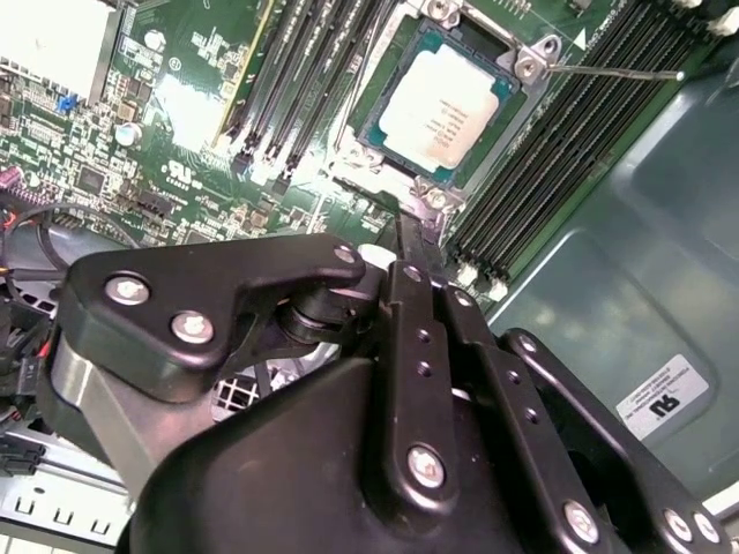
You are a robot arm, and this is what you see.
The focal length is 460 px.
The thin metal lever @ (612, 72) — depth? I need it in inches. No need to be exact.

6 inches

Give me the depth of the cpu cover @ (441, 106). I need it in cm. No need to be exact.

20 centimetres

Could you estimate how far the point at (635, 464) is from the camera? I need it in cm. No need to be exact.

9 centimetres

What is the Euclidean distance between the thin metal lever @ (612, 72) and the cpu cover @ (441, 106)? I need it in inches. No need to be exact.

3 inches

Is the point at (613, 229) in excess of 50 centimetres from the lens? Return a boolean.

False

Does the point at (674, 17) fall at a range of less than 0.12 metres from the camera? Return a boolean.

False

